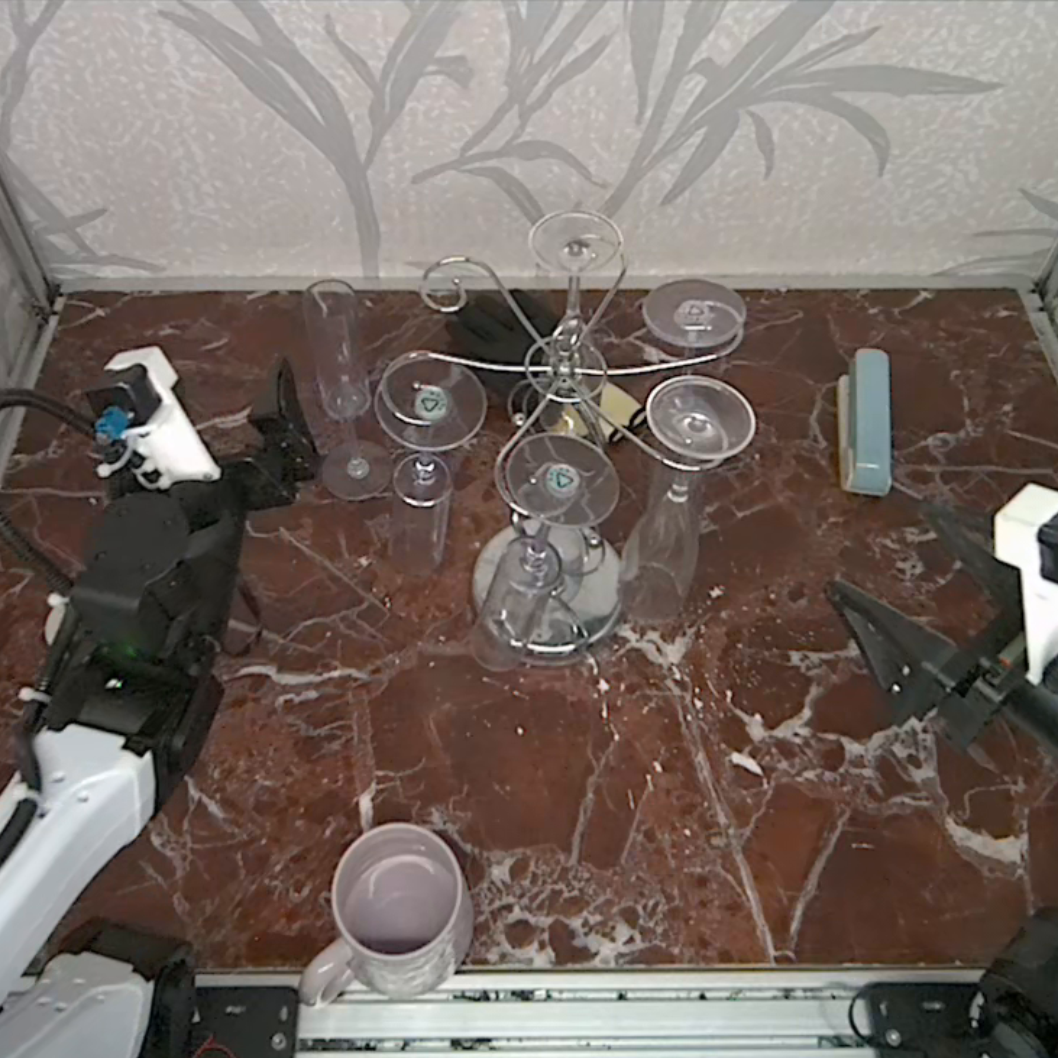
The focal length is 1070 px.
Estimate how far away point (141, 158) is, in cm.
113.9
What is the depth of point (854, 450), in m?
1.040
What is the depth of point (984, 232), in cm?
123.3
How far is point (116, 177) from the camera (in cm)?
116.4
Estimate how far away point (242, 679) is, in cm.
93.1
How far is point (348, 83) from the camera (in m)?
1.079
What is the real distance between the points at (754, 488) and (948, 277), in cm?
42.7
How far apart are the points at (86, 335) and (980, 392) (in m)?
0.992
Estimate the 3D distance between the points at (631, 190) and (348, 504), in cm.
46.8
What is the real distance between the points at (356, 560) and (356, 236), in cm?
40.4
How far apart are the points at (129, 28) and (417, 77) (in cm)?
28.0
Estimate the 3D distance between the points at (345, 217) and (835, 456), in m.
0.595
